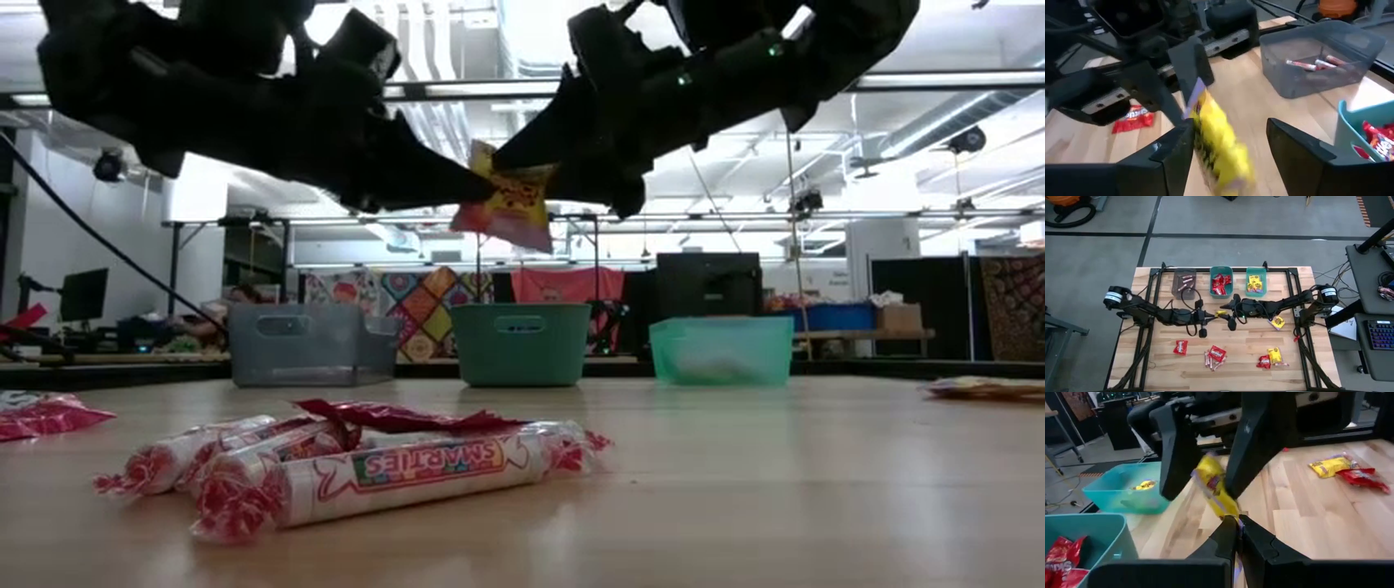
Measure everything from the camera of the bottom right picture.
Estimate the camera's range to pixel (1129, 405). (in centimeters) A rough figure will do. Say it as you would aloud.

three hundred sixty-seven centimetres

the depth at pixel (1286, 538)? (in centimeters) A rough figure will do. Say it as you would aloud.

twenty-seven centimetres

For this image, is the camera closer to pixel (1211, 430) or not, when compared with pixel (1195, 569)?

no

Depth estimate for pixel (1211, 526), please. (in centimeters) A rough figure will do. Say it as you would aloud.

thirty-one centimetres

